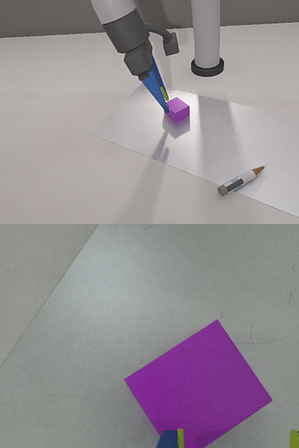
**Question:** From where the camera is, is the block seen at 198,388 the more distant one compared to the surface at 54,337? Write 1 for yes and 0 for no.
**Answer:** 0

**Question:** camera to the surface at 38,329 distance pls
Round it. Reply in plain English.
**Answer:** In this image, the depth of the surface at 38,329 is roughly 15 centimeters.

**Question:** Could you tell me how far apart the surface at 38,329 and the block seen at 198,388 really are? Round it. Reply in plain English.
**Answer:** The real-world distance between the surface at 38,329 and the block seen at 198,388 is approximately 9 centimeters.

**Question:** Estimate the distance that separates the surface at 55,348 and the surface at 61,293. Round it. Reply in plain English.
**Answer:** The actual distance between the surface at 55,348 and the surface at 61,293 is close to 3 centimeters.

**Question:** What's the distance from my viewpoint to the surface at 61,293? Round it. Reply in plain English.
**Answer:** The surface at 61,293 lies at roughly 16 centimeters from the camera.

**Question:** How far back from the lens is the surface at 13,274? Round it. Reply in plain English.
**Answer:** The range from the camera to the surface at 13,274 is 16 centimeters.

